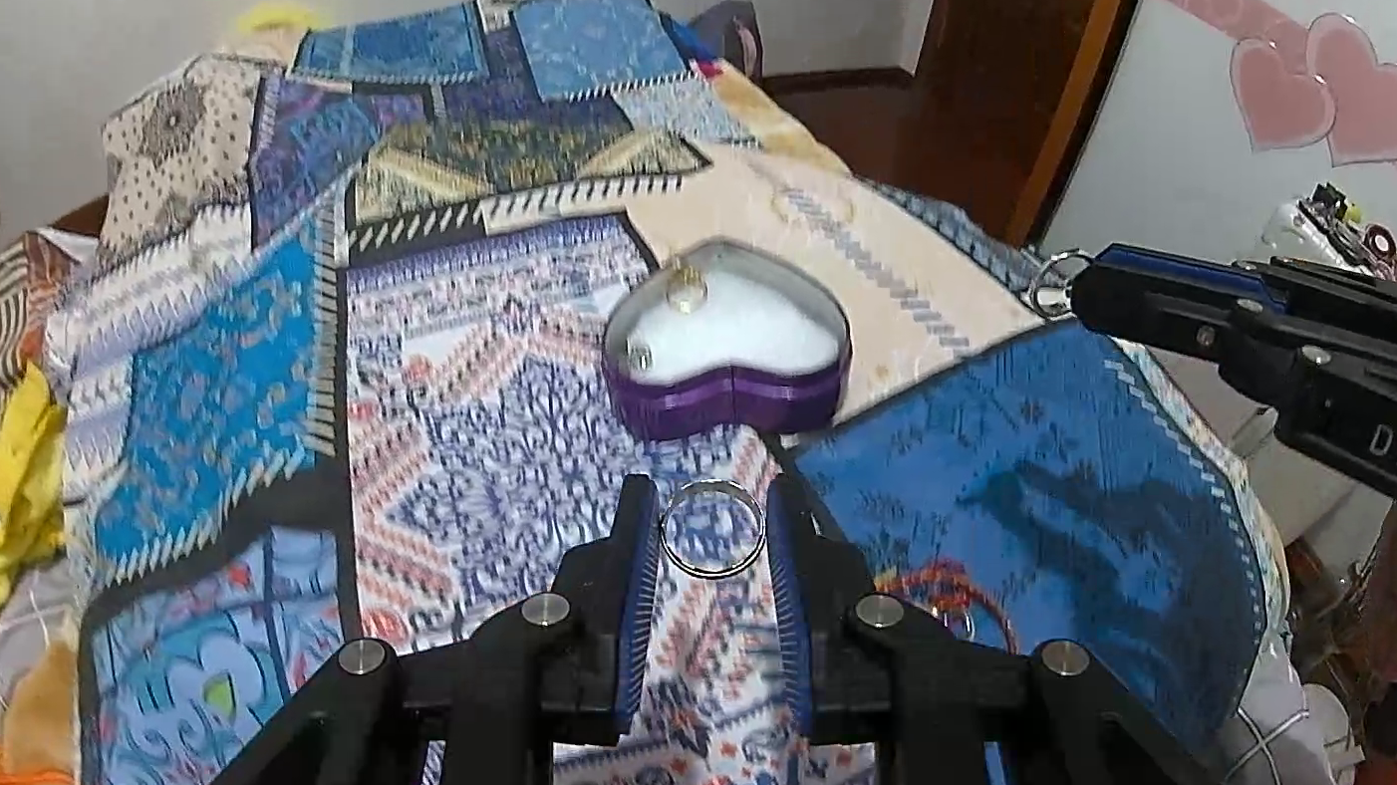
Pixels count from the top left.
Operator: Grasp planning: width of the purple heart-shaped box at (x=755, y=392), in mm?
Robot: 99 mm.
